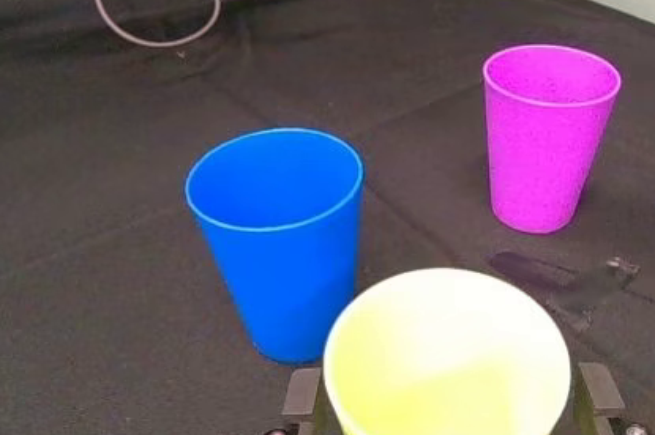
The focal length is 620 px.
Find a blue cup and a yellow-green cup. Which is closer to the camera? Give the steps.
Blue cup: at (272, 194), depth: about 26.3 cm
Yellow-green cup: at (447, 374), depth: about 18.5 cm
Compare the depths: 18.5 < 26.3
Answer: yellow-green cup
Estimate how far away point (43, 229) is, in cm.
32.8
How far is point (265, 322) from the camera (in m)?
0.239
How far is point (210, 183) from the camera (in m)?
0.237
